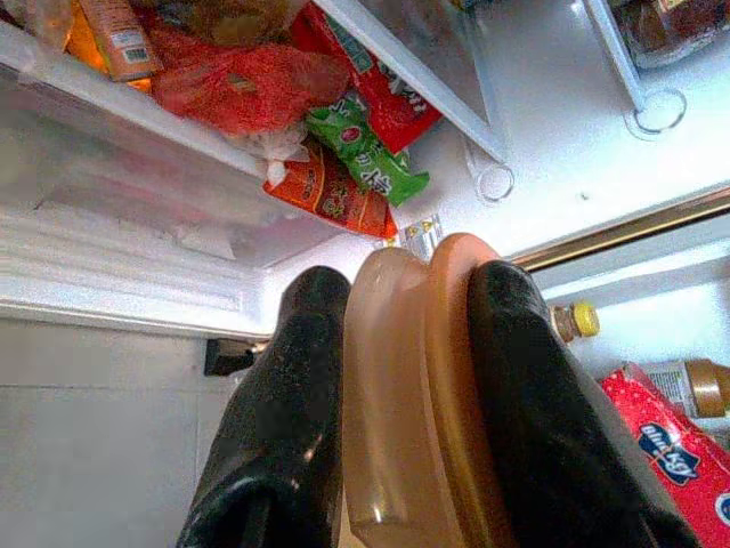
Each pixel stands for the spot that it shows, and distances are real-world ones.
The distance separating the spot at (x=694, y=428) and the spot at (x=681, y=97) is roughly 32 cm.
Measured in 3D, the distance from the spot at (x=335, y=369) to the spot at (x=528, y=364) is 3 cm.
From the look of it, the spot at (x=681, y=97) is 47 cm from the camera.
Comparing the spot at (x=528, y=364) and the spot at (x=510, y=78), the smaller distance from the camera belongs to the spot at (x=528, y=364).
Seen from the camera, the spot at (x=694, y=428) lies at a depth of 40 cm.
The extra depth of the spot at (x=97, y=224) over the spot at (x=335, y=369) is 56 cm.
